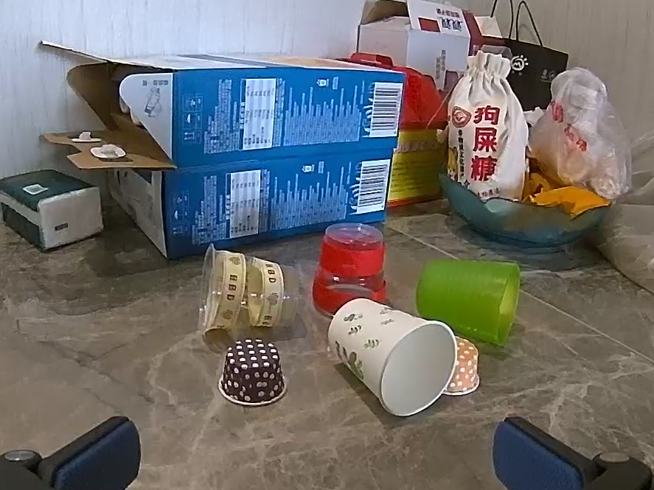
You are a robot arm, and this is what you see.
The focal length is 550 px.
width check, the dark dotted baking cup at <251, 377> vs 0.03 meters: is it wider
Yep.

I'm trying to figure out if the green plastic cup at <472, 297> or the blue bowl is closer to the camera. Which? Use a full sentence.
Of the blue bowl and the green plastic cup at <472, 297>, the one nearer the lens is the green plastic cup.

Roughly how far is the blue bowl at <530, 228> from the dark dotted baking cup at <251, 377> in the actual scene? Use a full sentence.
A string stretched from the blue bowl at <530, 228> to the dark dotted baking cup at <251, 377> would measure 0.426 meters.

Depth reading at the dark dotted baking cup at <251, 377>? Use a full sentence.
The dark dotted baking cup at <251, 377> lies at roughly 0.382 meters from the camera.

